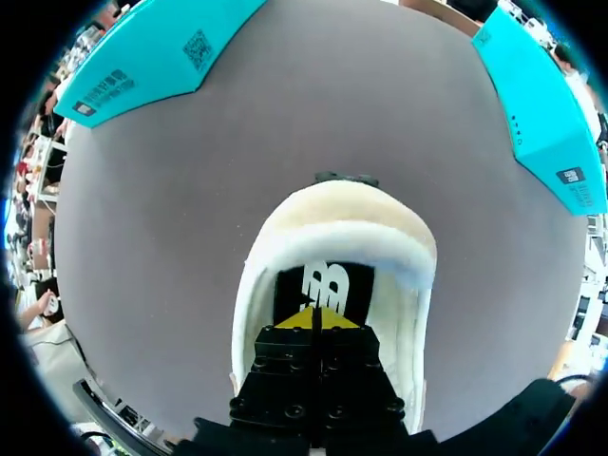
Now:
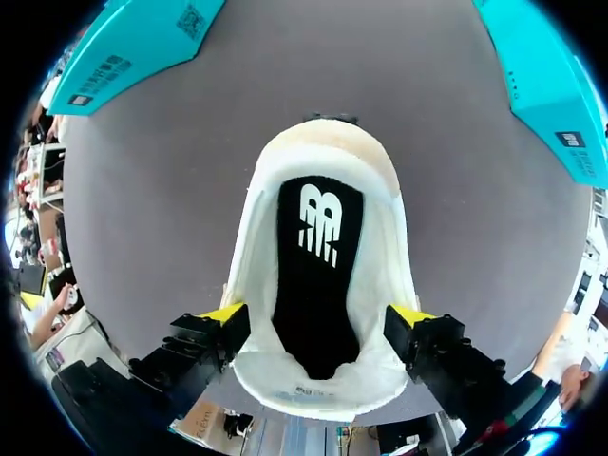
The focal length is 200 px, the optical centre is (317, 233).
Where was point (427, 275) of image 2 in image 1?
[432, 341]
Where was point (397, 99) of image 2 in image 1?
[408, 154]
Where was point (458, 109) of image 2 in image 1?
[467, 163]
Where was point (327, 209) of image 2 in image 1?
[332, 282]
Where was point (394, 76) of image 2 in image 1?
[405, 128]
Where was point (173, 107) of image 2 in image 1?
[169, 141]
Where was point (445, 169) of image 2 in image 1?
[454, 230]
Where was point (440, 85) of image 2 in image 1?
[450, 137]
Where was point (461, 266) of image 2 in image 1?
[466, 328]
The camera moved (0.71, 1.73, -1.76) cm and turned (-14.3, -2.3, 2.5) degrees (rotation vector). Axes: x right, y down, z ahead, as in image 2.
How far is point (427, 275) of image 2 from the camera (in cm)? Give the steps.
Same point in image 1: (432, 341)
Lens distortion: too large to triangulate
Depth ≈ 18.9 cm
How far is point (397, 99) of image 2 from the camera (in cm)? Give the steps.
Same point in image 1: (408, 154)
Lens distortion: too large to triangulate
Depth ≈ 14.7 cm
